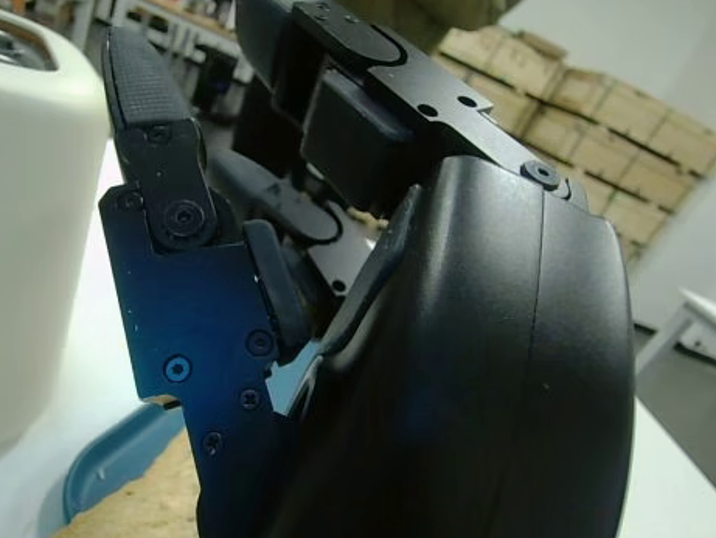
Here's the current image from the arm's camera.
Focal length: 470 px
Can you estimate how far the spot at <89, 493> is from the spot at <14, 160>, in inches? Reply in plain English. Straight-line distance, the spot at <14, 160> to the spot at <89, 493>: 6 inches.
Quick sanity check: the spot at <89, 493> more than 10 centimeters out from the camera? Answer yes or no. Yes
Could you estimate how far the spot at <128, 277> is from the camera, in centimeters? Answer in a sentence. The depth of the spot at <128, 277> is 7 centimeters.
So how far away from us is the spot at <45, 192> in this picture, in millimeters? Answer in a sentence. Seen from the camera, the spot at <45, 192> lies at a depth of 148 millimeters.
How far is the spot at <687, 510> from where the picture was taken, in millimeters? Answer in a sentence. The spot at <687, 510> lies at roughly 460 millimeters from the camera.
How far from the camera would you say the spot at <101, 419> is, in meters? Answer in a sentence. The range from the camera to the spot at <101, 419> is 0.24 meters.
